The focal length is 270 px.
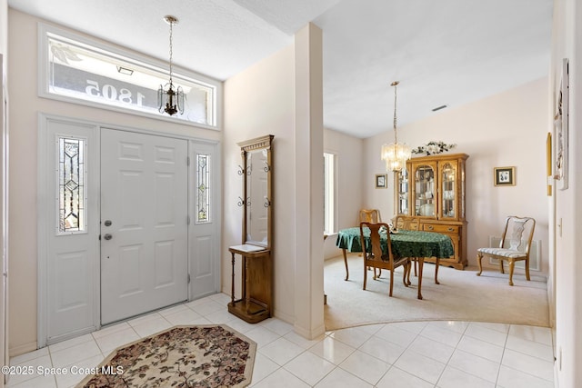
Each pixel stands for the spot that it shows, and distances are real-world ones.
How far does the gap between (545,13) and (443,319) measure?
3.29 meters

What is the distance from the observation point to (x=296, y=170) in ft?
8.64

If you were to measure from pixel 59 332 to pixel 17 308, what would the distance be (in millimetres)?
403

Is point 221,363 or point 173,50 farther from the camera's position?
point 173,50

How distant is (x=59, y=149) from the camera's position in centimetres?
250

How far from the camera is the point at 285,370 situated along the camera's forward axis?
2.07 m

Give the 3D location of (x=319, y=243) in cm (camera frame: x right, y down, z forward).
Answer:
(28, 48, 261)

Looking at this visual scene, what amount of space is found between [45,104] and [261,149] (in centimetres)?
201

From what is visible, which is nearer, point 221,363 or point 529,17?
point 221,363

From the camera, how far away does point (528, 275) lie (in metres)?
4.12

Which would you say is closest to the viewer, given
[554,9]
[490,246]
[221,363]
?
[221,363]

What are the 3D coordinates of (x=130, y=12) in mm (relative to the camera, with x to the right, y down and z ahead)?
(-1421, -1611, 2387)

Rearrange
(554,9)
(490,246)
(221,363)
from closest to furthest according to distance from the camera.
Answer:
(221,363) → (554,9) → (490,246)

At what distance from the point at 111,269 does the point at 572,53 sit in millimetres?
3712

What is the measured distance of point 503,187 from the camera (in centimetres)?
471

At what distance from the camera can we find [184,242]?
10.9 feet

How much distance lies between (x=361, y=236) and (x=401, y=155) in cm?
132

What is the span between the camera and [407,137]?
18.9 ft

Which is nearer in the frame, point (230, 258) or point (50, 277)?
point (50, 277)

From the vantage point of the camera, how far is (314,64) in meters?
2.53

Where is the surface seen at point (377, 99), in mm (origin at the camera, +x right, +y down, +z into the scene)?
(1394, -1518, 4324)

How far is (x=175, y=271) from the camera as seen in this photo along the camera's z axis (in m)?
3.25

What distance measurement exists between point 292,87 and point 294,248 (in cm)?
167
